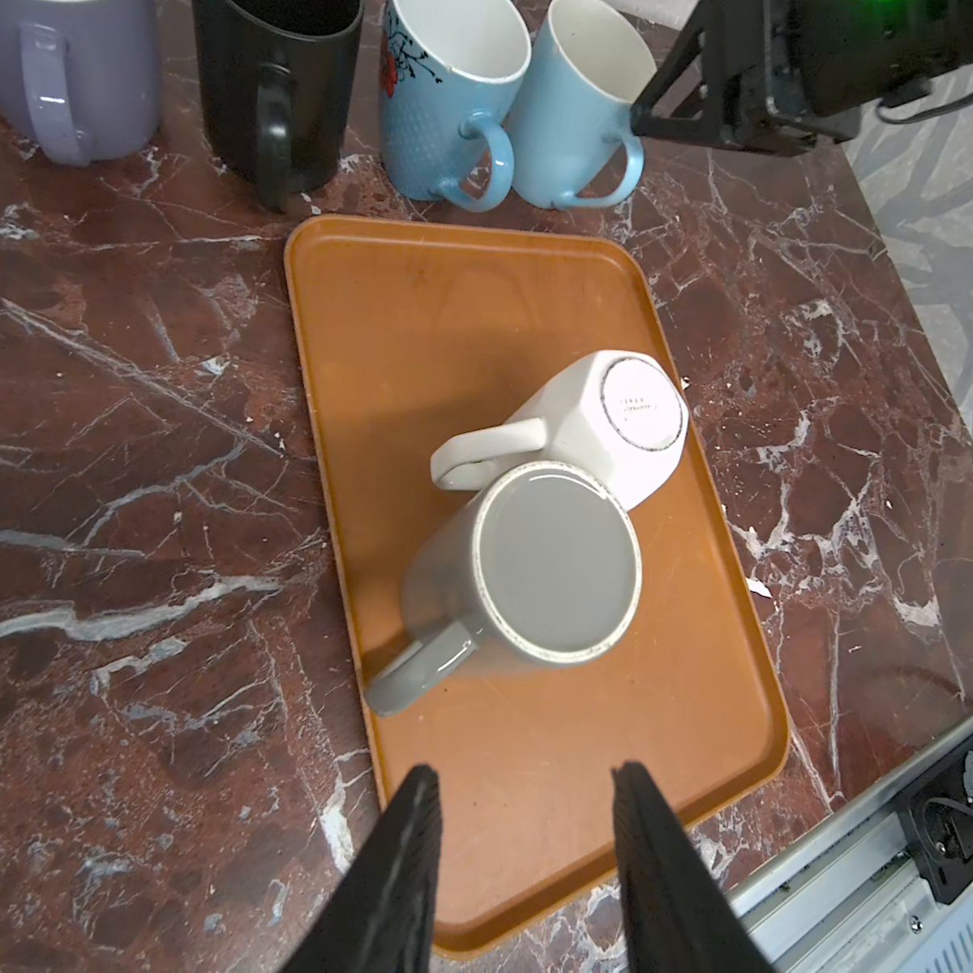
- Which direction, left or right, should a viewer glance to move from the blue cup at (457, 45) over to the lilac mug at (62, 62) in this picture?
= left
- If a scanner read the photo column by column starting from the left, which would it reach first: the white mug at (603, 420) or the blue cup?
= the blue cup
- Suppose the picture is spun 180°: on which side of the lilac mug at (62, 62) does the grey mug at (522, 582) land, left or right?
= left
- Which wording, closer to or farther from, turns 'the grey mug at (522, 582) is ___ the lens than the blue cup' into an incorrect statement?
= farther from
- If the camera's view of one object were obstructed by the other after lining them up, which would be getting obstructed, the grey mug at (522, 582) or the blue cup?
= the blue cup
